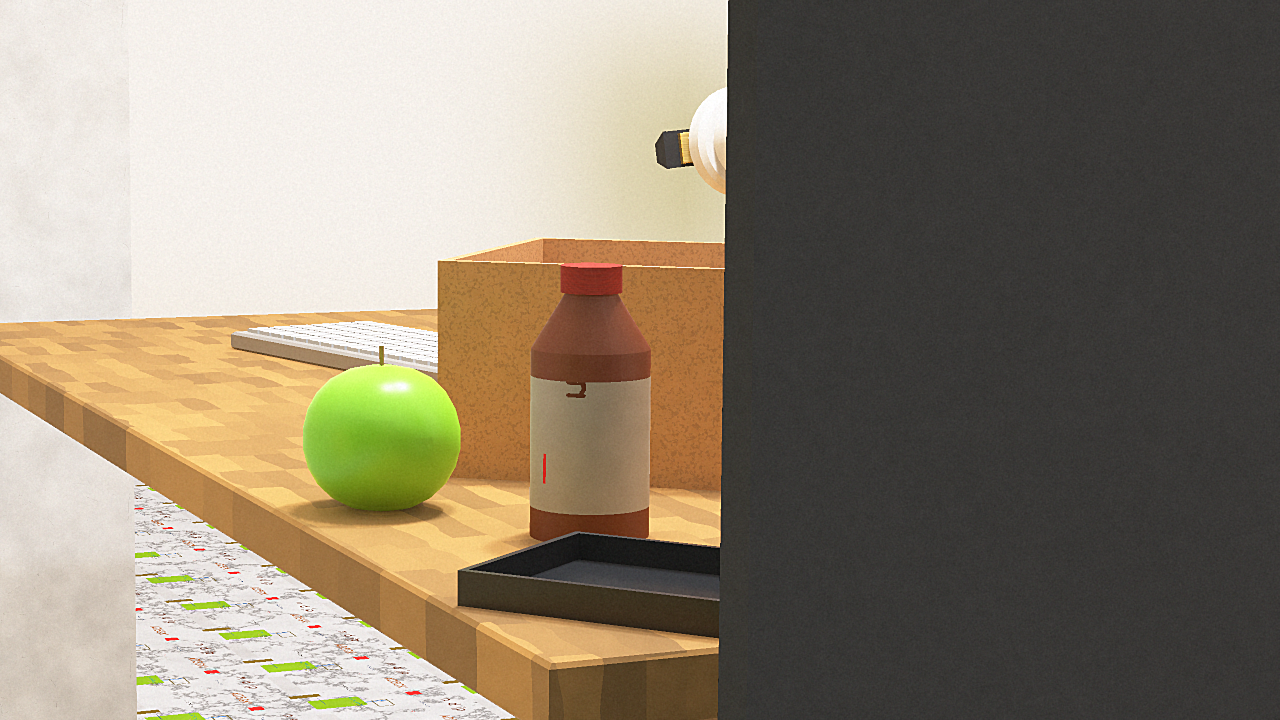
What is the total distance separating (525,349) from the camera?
1379mm

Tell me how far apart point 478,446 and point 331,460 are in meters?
0.148

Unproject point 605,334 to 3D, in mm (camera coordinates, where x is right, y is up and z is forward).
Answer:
(-16, 12, 1197)

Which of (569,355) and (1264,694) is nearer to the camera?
(1264,694)

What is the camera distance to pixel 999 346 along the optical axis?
81.7 cm

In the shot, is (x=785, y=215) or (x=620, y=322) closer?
(x=785, y=215)

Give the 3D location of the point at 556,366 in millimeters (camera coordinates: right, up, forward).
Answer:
(-40, -3, 1197)

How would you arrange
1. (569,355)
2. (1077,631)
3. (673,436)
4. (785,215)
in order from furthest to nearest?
(673,436) > (569,355) > (1077,631) > (785,215)

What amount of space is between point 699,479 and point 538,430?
178 mm

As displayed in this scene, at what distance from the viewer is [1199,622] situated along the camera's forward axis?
86.4cm

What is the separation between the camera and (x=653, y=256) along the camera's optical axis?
5.103 feet

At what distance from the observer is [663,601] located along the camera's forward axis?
3.350ft

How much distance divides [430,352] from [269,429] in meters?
0.292

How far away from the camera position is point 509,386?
1.383m

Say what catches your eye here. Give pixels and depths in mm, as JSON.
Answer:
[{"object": "bottle", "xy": [590, 412], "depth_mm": 1194}]

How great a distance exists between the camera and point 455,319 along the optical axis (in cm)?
138.6

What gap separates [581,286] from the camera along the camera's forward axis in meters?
1.202

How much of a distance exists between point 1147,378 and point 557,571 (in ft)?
1.184
